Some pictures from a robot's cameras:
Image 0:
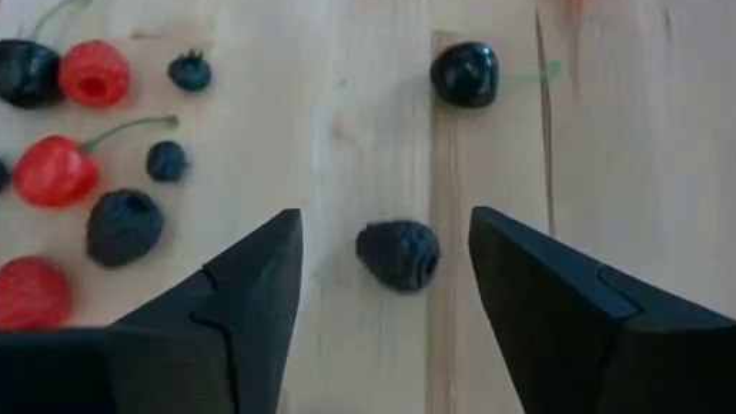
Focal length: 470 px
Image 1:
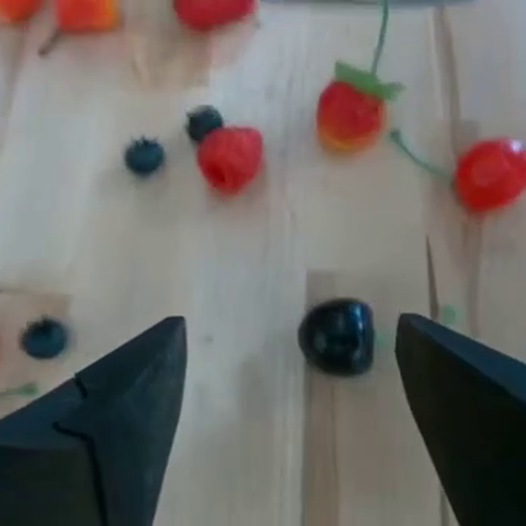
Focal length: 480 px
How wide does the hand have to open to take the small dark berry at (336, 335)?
2.4 centimetres.
